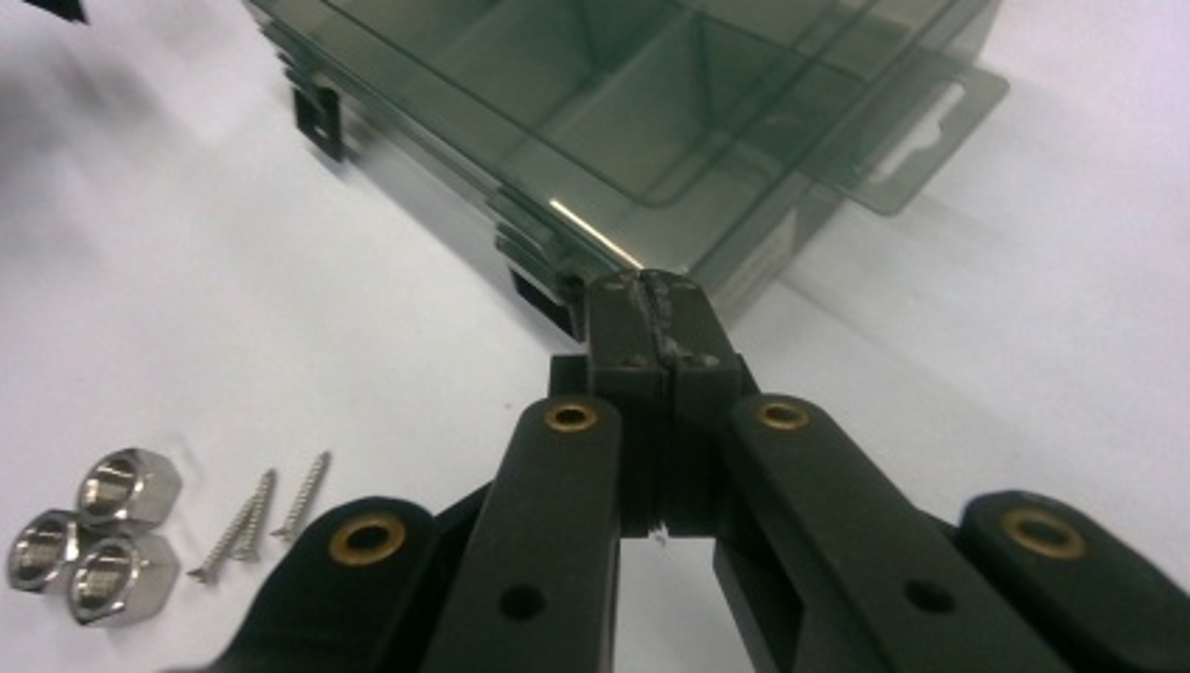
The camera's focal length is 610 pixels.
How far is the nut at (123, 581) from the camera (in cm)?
14.7
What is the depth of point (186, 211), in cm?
22.7
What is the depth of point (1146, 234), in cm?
14.0
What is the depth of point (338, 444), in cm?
16.6
